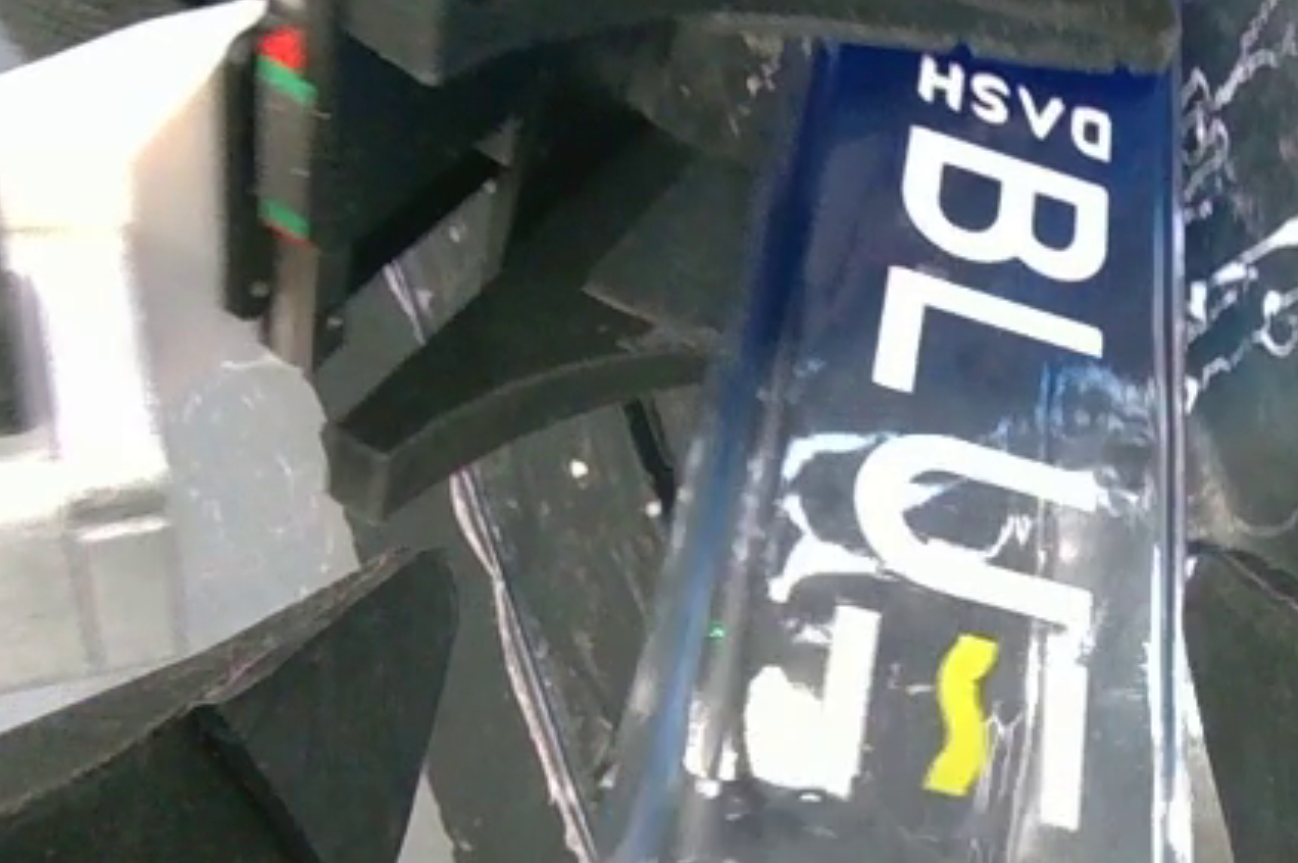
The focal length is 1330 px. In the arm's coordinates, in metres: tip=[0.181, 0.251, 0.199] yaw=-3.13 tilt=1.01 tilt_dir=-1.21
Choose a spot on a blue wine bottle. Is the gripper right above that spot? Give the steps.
Blue wine bottle: pixel (1008, 356)
Where the gripper would land: (818, 568)
Offset right in the image ≈ 0.012 m
Offset up in the image ≈ 0.025 m
Image right, in the arm's axes = (cos(yaw), sin(yaw)) = (cos(-3.13), sin(-3.13)) = (-1.000, -0.012)
Image up, in the arm's axes = (-sin(yaw), cos(yaw)) = (0.012, -1.000)
Move = offset right × image right + offset up × image up = 0.012 × (-1.000, -0.012) + 0.025 × (0.012, -1.000) = (-0.012, -0.025) m
New position = tip + move = (0.181, 0.251) + (-0.012, -0.025) = (0.169, 0.226) m
Length of the move = √((-0.012)² + (-0.025)²) = 0.028 m
Lined up (within 0.02 m)? 0.028 ≥ 0.02, so no
